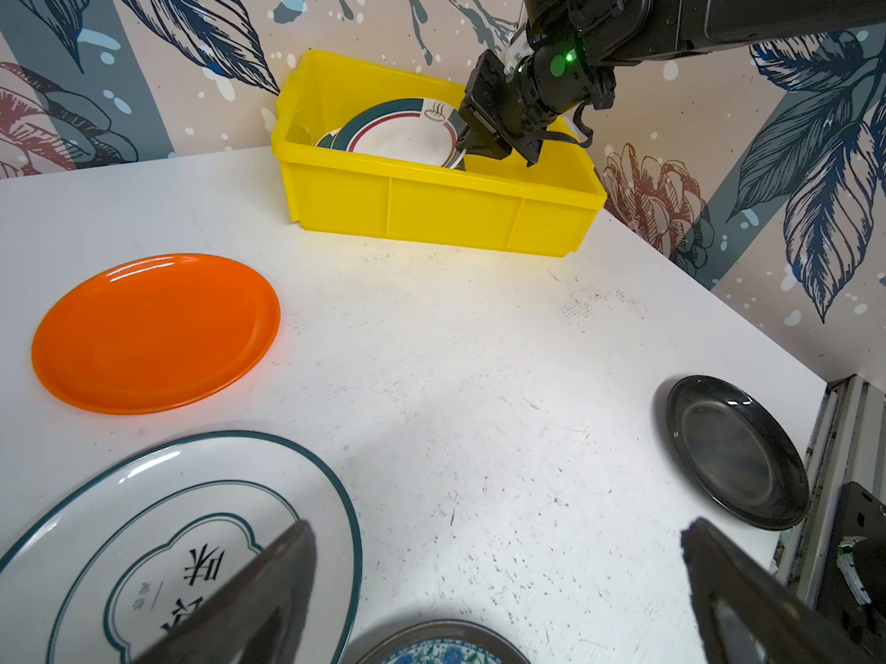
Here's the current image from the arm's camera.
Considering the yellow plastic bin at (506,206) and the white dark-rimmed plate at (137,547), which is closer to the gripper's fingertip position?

the white dark-rimmed plate

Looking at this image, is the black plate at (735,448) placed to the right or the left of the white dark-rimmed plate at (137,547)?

right

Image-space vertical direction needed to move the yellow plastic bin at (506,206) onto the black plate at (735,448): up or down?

down

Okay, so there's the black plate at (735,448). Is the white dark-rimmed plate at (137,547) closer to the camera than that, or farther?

closer

